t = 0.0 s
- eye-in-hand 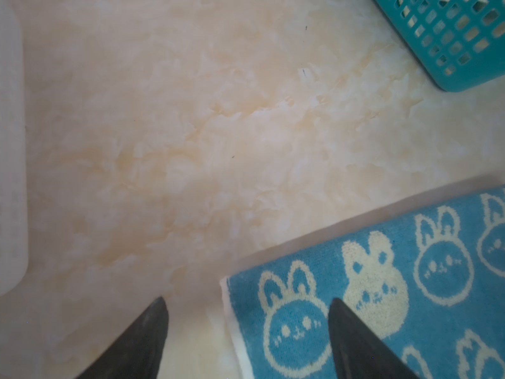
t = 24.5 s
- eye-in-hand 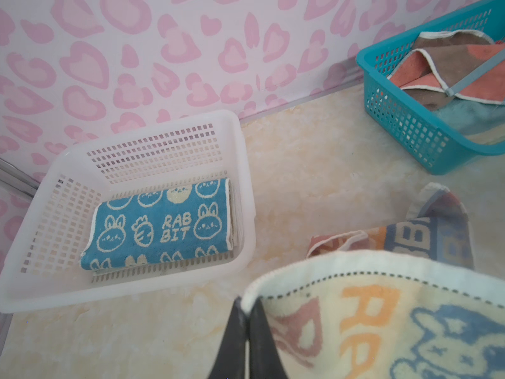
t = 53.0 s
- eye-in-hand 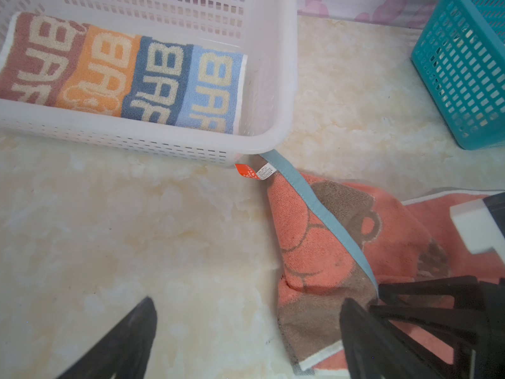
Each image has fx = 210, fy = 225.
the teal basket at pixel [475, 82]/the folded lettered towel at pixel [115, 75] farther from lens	teal basket
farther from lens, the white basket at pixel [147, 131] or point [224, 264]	point [224, 264]
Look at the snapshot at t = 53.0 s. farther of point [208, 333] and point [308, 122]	point [308, 122]
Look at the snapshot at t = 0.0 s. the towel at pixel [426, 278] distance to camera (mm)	164
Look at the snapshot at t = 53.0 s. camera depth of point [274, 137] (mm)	163
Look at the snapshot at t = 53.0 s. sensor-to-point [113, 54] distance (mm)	242
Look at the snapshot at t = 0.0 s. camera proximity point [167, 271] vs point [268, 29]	point [167, 271]
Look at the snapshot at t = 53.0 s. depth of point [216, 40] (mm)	315
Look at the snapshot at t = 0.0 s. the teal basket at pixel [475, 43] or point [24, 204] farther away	teal basket at pixel [475, 43]
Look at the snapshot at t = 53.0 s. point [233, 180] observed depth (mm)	259
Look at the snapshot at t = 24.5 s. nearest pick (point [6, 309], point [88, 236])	point [6, 309]
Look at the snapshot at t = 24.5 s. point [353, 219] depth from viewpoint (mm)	351
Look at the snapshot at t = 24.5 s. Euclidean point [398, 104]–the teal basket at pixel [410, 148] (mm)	80
